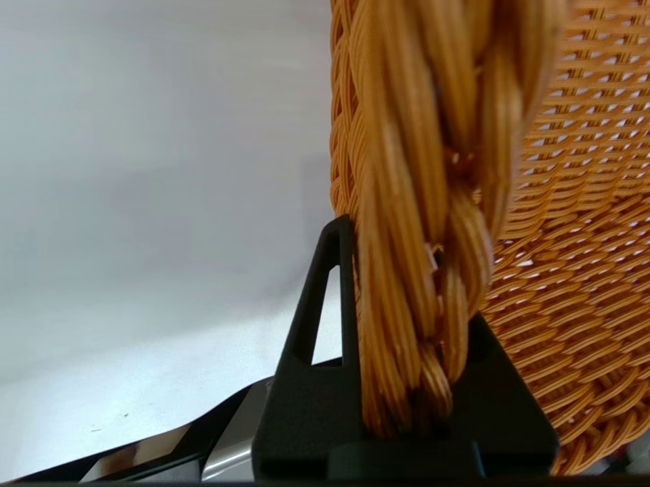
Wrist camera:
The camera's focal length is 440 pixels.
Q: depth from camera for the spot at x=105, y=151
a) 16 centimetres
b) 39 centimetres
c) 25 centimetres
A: a) 16 centimetres
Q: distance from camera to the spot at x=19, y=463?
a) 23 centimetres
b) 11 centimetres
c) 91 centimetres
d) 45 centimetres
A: a) 23 centimetres
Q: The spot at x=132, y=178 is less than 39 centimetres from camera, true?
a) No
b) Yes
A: b) Yes
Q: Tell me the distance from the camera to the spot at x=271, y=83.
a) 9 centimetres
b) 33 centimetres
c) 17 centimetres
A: c) 17 centimetres
